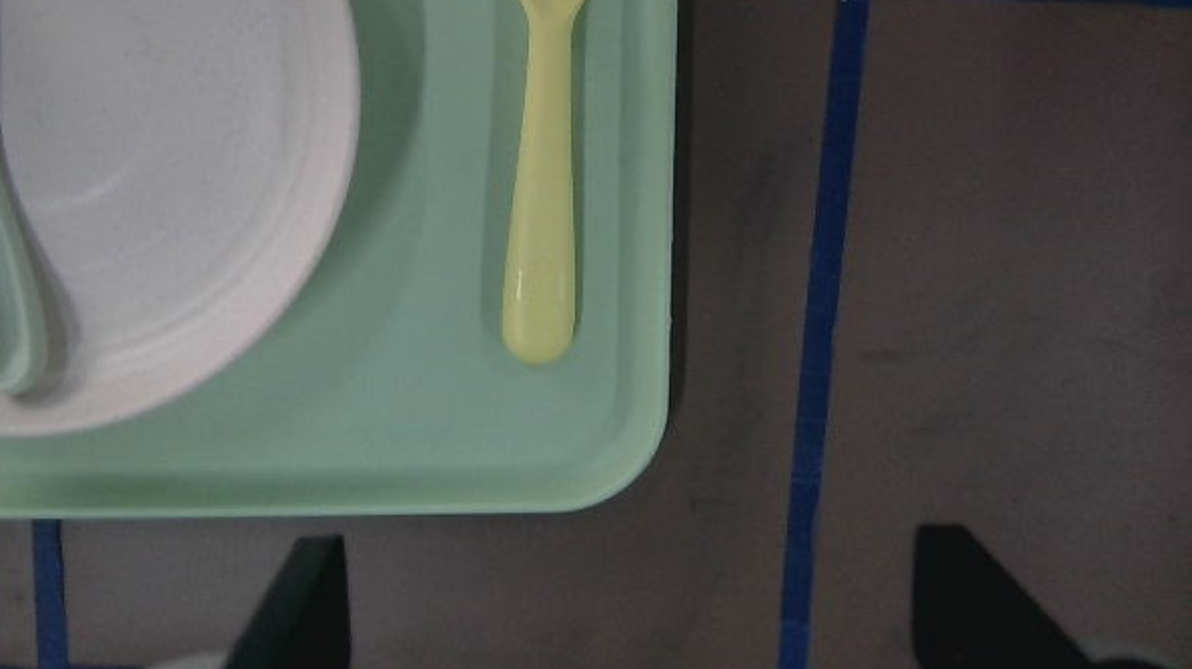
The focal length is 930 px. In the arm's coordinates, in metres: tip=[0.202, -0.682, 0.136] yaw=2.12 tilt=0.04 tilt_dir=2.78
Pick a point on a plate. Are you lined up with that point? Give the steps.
Plate: at (165, 35)
Where the gripper would land: (583, 370)
Error right in the image ≈ -0.119 m
Error up in the image ≈ 0.104 m
Image right, in the arm's axes = (cos(yaw), sin(yaw)) = (cos(2.12), sin(2.12)) = (-0.522, 0.853)
Image up, in the arm's axes = (-sin(yaw), cos(yaw)) = (-0.853, -0.522)
Move = error right × image right + error up × image up = -0.119 × (-0.522, 0.853) + 0.104 × (-0.853, -0.522) = (-0.027, -0.156) m
Goal = tip + move = (0.202, -0.682) + (-0.027, -0.156) = (0.175, -0.838) m
Distance to move = √((-0.027)² + (-0.156)²) = 0.158 m
Lined up (within 0.02 m)? 0.158 ≥ 0.02, so no
